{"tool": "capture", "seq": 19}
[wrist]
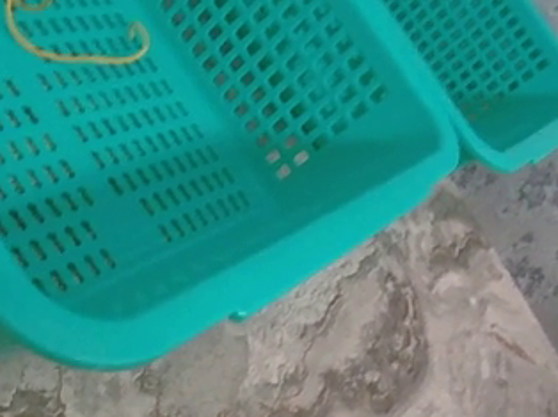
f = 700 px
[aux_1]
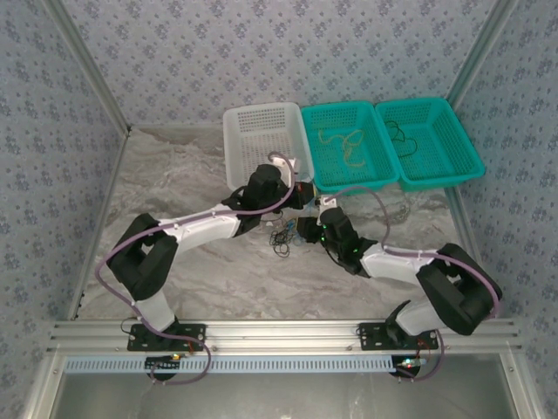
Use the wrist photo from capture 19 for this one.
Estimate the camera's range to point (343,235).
10.0 inches.
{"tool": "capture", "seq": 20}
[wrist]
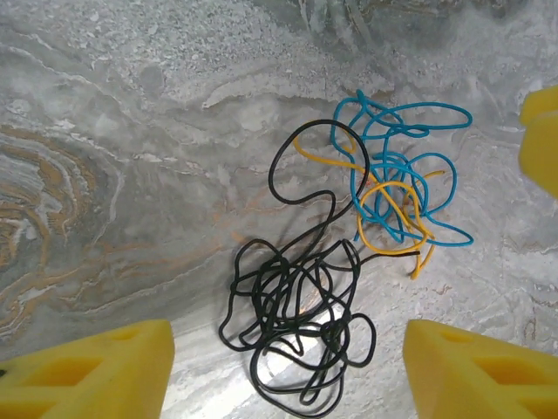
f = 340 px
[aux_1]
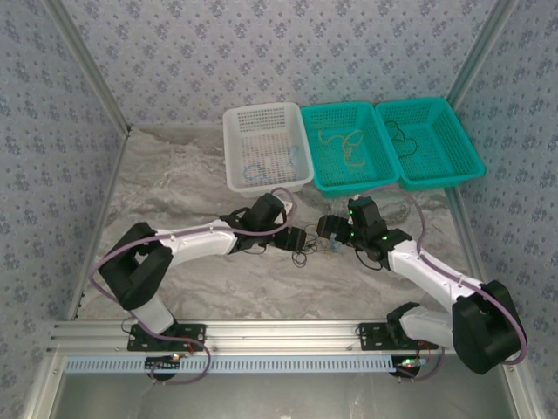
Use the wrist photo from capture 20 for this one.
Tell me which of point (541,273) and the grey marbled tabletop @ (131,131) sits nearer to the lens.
The grey marbled tabletop @ (131,131).
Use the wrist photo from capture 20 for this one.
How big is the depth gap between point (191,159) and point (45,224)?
1.0 inches.
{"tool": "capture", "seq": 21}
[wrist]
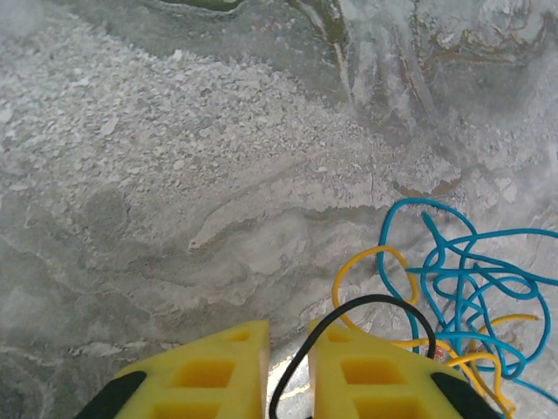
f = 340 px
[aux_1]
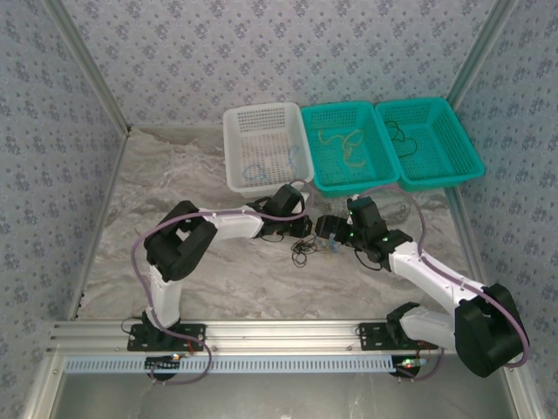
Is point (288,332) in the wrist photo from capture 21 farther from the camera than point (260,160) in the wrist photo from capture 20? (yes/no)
No.
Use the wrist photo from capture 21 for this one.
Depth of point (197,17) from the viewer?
4.1 inches.
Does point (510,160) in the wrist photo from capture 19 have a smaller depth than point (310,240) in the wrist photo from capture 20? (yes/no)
No.
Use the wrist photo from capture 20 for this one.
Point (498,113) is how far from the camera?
9.8 inches.
